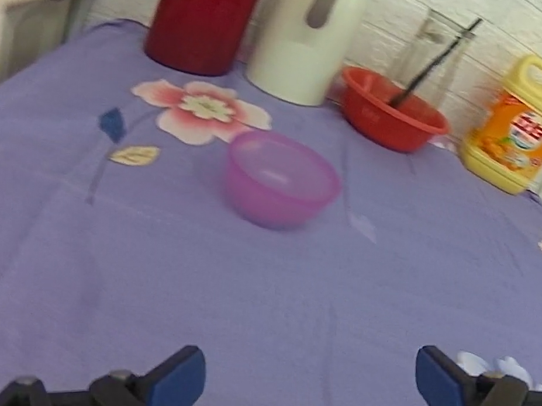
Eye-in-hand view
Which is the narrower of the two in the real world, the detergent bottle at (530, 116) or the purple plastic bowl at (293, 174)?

purple plastic bowl

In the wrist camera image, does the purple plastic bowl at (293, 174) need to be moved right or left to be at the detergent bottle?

right

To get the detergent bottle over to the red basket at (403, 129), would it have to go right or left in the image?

left

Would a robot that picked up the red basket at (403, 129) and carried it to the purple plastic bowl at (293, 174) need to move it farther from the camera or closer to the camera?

closer

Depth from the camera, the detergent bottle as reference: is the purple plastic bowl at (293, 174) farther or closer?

closer

